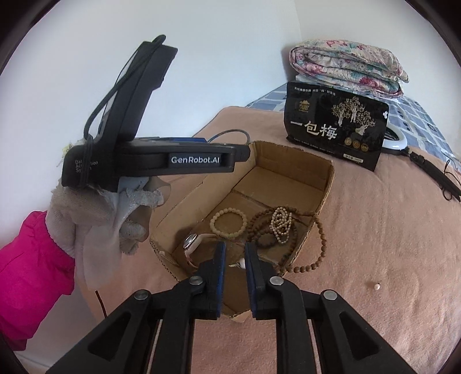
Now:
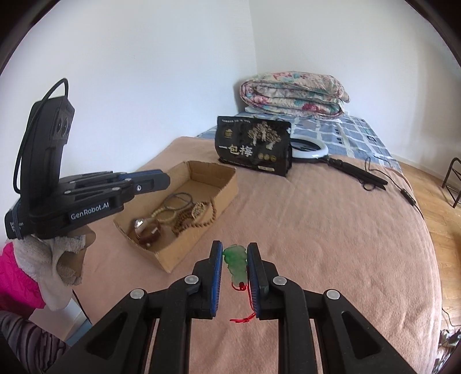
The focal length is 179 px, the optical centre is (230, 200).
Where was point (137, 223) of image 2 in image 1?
[188, 241]
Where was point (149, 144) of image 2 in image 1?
[190, 116]
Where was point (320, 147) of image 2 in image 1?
[397, 135]
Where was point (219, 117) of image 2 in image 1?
[290, 84]
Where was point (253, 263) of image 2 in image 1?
on the gripper
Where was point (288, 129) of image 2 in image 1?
[385, 113]
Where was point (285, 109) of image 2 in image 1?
[341, 81]
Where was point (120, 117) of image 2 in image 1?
hidden
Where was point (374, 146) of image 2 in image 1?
[437, 138]
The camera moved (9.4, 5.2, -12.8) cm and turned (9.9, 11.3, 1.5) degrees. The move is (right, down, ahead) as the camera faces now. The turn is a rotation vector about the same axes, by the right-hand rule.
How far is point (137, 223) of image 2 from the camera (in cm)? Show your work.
In image 1: (188, 241)
Lens distortion: too large to triangulate
Depth by eye ≈ 34.2 cm
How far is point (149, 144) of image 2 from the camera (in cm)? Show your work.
In image 1: (190, 116)
Lens distortion: too large to triangulate
Depth by eye ≈ 64.8 cm
